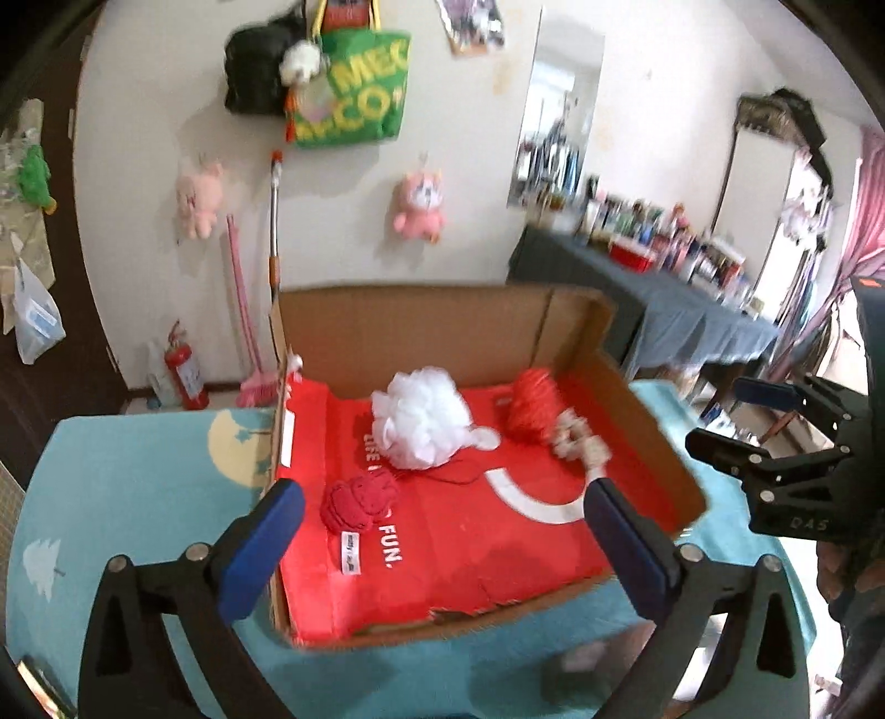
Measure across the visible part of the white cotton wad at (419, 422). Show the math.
True size ≈ 9.2 cm
Edge pixels: (394, 377), (443, 463)
Apparent size = sqrt((443 - 394)^2 + (463 - 377)^2) = 99 px
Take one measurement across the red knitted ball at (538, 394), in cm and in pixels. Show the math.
True size ≈ 8.3 cm
Edge pixels: (531, 443), (543, 369)
Apparent size = sqrt((543 - 531)^2 + (443 - 369)^2) = 75 px
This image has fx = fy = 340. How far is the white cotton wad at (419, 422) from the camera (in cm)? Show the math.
Distance from the camera = focal length * true size / apparent size = 340 * 9.2 / 99 = 31.6 cm
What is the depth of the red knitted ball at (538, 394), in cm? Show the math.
Distance from the camera = focal length * true size / apparent size = 340 * 8.3 / 75 = 37.6 cm
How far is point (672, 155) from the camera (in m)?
1.052
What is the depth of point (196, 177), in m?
0.726
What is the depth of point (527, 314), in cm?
37.0
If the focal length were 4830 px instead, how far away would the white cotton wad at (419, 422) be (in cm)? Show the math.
Distance from the camera = focal length * true size / apparent size = 4830 * 9.2 / 99 = 448.8 cm
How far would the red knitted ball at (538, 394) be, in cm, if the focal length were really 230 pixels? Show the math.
Distance from the camera = focal length * true size / apparent size = 230 * 8.3 / 75 = 25.5 cm
